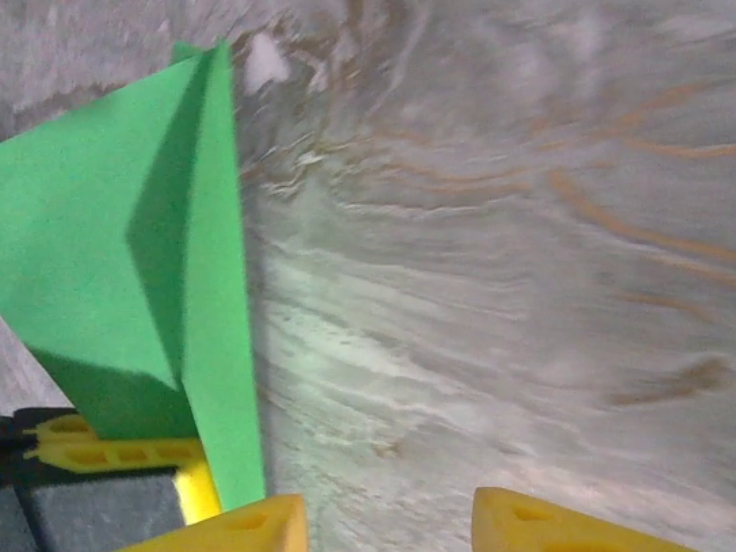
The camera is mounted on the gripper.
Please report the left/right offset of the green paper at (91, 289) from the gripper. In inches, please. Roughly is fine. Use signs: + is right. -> -3
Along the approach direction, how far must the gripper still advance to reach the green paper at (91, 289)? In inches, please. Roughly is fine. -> 3
